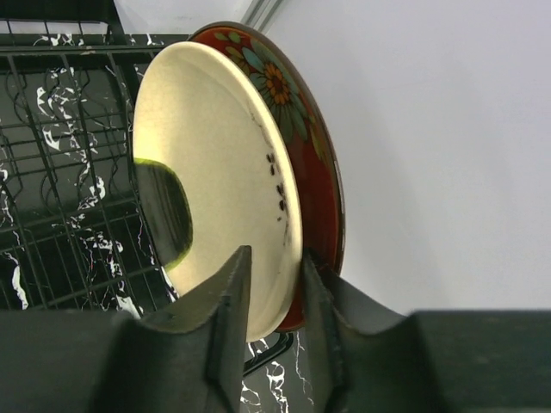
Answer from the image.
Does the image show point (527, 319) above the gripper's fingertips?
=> No
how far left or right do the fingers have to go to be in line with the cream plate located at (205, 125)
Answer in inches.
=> Left by 1.5 inches
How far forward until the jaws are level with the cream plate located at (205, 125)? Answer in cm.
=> 7.1 centimeters
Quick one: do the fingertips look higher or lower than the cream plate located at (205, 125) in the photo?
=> Lower
